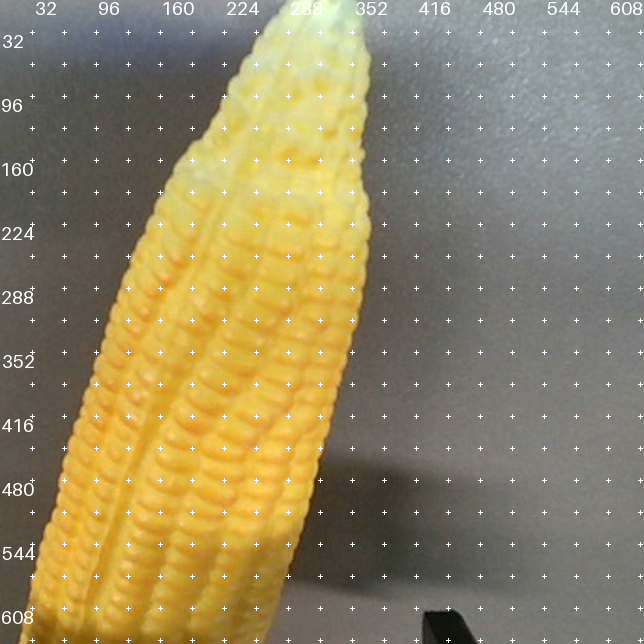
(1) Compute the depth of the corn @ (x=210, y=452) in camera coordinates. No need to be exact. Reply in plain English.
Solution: 12 cm.
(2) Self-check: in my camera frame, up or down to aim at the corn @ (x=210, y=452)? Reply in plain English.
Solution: Direction: up.
